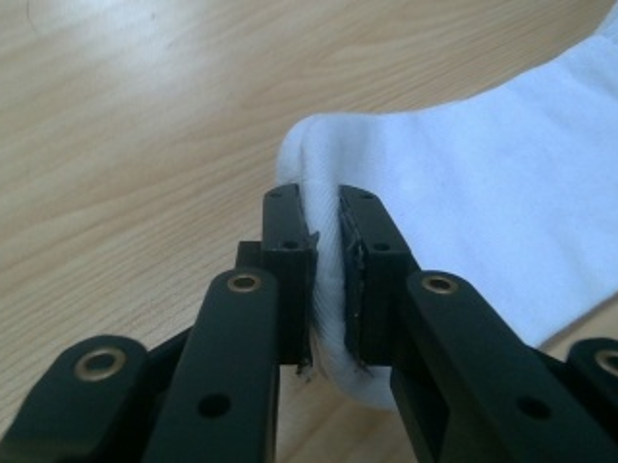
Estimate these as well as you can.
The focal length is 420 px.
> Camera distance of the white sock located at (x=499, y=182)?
Roughly 14.9 cm.
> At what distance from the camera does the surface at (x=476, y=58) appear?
Roughly 19.6 cm.
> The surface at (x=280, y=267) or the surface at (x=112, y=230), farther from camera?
The surface at (x=112, y=230).
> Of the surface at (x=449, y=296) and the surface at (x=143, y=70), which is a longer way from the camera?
The surface at (x=143, y=70).
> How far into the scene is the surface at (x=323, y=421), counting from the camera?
Roughly 12.6 cm.
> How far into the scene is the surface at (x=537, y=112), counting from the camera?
Roughly 16.7 cm.
